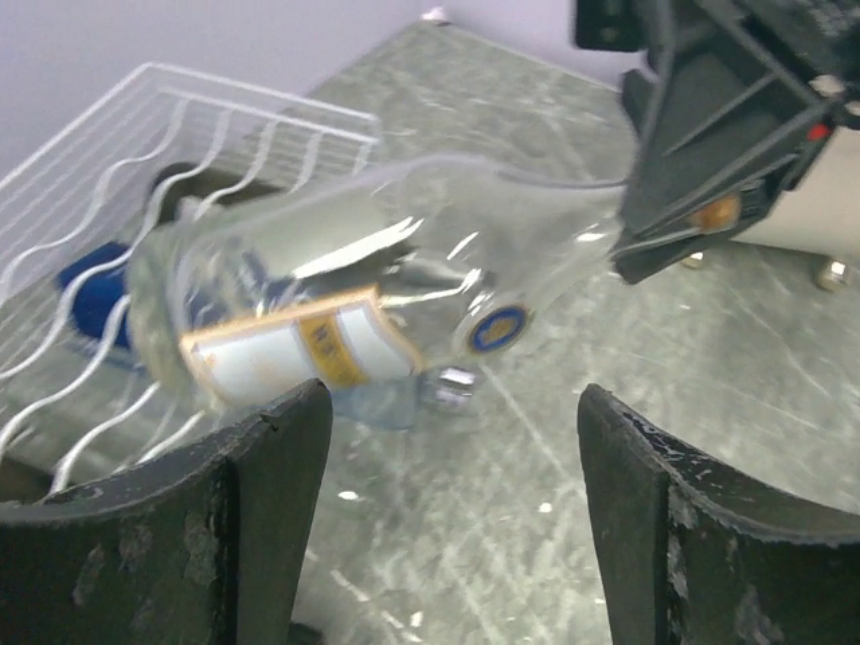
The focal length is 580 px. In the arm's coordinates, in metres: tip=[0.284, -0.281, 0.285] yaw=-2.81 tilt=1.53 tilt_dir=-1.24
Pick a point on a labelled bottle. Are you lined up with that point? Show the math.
Labelled bottle: at (333, 251)
Going straight down, the gripper lands at: (466, 612)
Offset right in the image ≈ -0.045 m
Offset up in the image ≈ 0.071 m
Image right, in the arm's axes = (cos(yaw), sin(yaw)) = (cos(-2.81), sin(-2.81)) = (-0.946, -0.326)
Image up, in the arm's axes = (-sin(yaw), cos(yaw)) = (0.326, -0.946)
Move = offset right × image right + offset up × image up = -0.045 × (-0.946, -0.326) + 0.071 × (0.326, -0.946) = (0.066, -0.052) m
New position = tip + move = (0.284, -0.281) + (0.066, -0.052) = (0.350, -0.333) m
Distance to move = √(0.066² + (-0.052)²) = 0.084 m
Lined up (within 0.02 m)? 0.084 ≥ 0.02, so no
